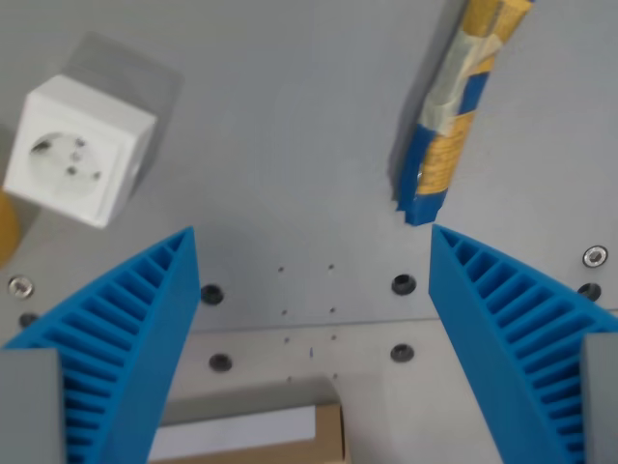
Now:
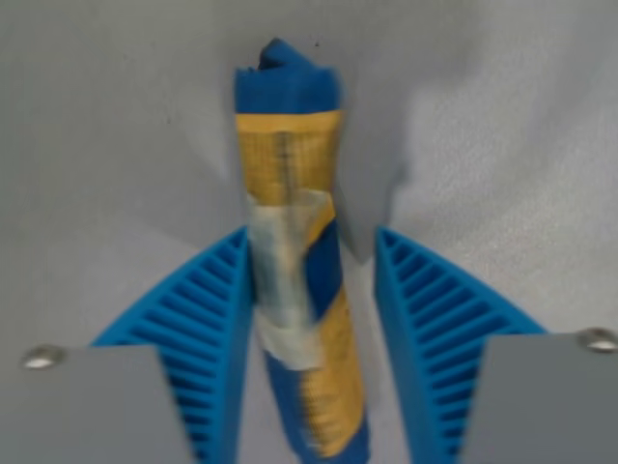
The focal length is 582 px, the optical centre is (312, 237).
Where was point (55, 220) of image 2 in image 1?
[337, 23]
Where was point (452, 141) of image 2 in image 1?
[565, 49]
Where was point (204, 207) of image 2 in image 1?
[421, 43]
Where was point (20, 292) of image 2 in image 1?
[295, 61]
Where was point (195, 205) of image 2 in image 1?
[417, 40]
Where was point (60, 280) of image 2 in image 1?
[321, 62]
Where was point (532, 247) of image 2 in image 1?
[581, 126]
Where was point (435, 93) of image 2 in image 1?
[567, 18]
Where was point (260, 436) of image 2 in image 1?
[384, 201]
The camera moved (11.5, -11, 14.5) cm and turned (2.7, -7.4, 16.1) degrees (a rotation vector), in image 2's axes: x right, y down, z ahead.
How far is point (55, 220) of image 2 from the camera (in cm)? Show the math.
In image 1: (337, 23)
Lens distortion: small
Without the rotation = (337, 23) rotated by (-2.7, 7.4, -16.1) degrees = (355, 43)
Disparity in x = 355 - 55 = 300 px
Pixels from centre = 355 - 312 = 43 px
Depth = (focal length * move right - pixels from centre * move ahead) / disparity = (582 * 11.5 - 43 * 14.5) / 300 = (6693 - 623.5) / 300 = 6069.5 / 300 = 20.2 cm
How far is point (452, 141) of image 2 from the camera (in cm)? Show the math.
In image 1: (565, 49)
Lens distortion: small
Without the rotation = (565, 49) rotated by (-2.7, 7.4, -16.1) degrees = (591, -8)
Disparity in y = -8 - 141 = -149 px
Pixels from centre = -8 - 237 = -245 px
Depth = (focal length * move down - pixels from centre * move ahead) / disparity = (582 * (-11) - (-245) * 14.5) / (-149) = (-6402 - (-3552.5)) / (-149) = -2849.5 / (-149) = 19.1 cm
